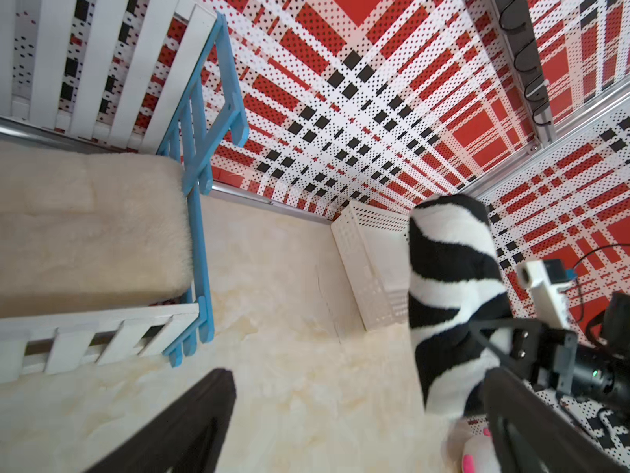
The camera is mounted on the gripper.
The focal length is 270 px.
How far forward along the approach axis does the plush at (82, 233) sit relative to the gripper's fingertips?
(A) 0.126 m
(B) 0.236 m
(A)
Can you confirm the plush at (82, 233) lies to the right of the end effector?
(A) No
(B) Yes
(A)
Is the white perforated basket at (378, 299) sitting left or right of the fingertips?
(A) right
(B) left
(A)
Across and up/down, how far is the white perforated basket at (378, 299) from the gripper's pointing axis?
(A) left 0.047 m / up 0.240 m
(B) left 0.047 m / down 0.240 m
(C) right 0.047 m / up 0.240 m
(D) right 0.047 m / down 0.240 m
(D)
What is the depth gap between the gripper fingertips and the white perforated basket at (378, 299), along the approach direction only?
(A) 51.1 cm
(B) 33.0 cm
(B)
